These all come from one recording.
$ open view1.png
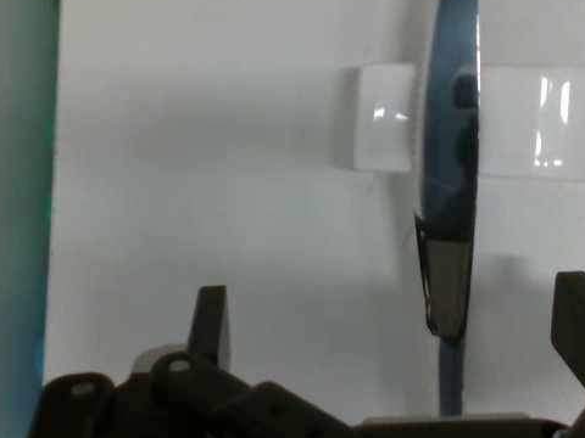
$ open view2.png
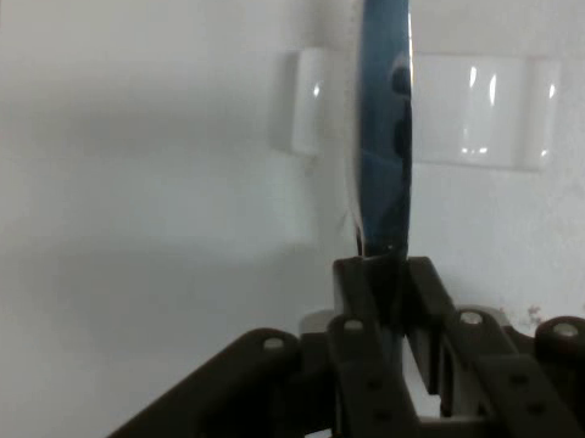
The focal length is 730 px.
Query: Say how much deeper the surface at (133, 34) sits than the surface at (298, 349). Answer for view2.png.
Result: About 104 mm.
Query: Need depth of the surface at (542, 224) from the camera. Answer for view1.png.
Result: I'd estimate 230 mm.
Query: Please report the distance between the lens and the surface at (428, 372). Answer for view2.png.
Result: Roughly 162 mm from the viewpoint.
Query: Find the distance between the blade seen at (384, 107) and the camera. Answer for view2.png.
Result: Somewhere near 176 mm.
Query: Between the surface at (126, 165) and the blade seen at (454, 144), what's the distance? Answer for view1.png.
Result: Straight line: 114 mm.
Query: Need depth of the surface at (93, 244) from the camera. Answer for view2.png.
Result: The depth is 255 mm.
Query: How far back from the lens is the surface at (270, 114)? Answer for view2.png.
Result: Roughly 244 mm from the viewpoint.
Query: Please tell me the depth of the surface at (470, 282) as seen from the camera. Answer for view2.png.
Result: Close to 240 mm.
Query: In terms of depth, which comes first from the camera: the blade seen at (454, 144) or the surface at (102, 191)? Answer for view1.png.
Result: The blade seen at (454, 144) is the nearer one.
